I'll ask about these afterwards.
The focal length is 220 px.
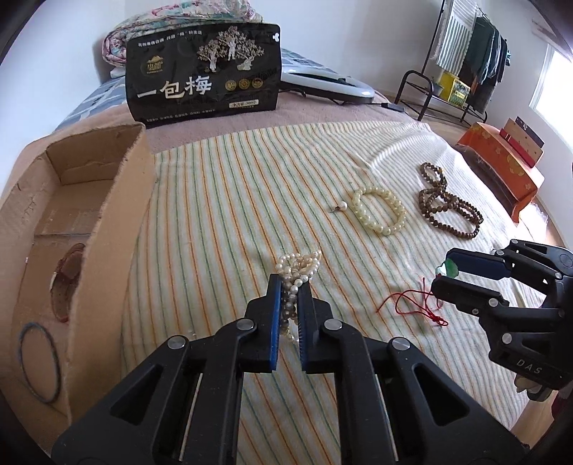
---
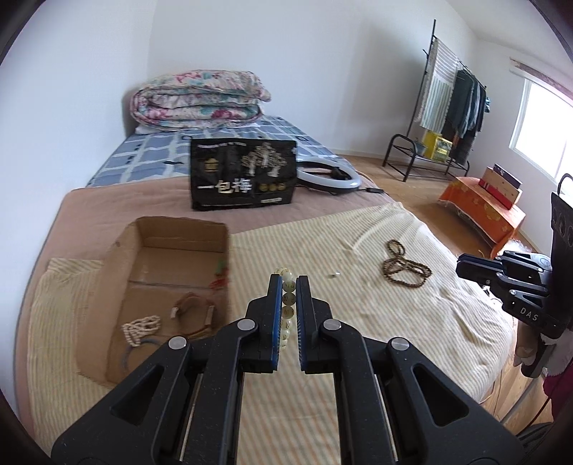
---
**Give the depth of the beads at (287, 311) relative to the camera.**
11.8 cm

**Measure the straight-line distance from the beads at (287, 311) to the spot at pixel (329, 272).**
26.2 cm

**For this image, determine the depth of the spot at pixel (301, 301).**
9.7 cm

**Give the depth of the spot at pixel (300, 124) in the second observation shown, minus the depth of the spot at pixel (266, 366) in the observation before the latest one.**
165.3 cm

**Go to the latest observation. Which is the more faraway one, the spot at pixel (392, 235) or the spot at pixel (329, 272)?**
the spot at pixel (392, 235)

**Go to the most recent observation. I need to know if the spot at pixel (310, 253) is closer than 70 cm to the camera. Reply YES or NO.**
YES

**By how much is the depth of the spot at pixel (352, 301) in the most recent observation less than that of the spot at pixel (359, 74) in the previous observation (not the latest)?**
118.9 cm

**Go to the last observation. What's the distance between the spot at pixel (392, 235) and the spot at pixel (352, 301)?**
23.9 cm

